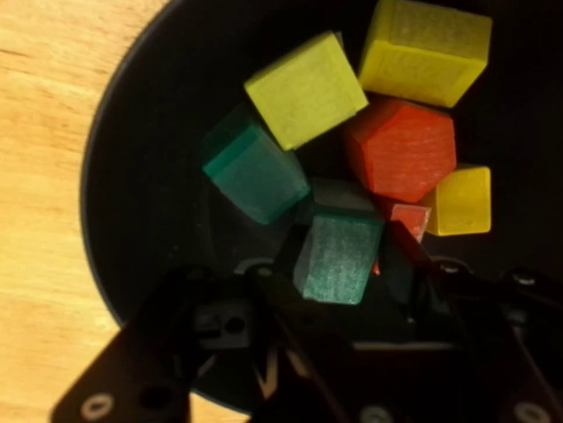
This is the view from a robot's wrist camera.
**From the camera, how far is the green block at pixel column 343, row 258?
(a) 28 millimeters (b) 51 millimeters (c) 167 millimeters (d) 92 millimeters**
c

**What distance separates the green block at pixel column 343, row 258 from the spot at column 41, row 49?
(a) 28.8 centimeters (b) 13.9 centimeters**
b

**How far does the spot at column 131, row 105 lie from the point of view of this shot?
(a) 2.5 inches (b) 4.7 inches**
b

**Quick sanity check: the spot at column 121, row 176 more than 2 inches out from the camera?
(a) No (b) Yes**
b

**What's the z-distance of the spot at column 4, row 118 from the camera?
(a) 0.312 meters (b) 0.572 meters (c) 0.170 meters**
c

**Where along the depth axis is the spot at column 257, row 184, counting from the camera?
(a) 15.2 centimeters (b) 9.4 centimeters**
a

